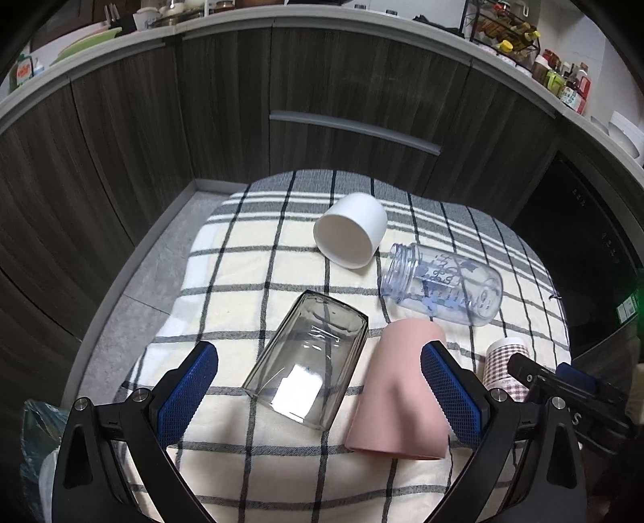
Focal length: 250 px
**Question:** If this photo were turned upside down, which would then appear lower in it: the white cup near column 349, row 231 or the pink cup near column 399, row 420?
**Answer:** The white cup.

**Question:** A laser rangefinder at the camera fires one pulse that strikes both the white cup near column 349, row 231 and the pink cup near column 399, row 420. Does the reflection off the white cup near column 349, row 231 come back later?
**Answer:** Yes.

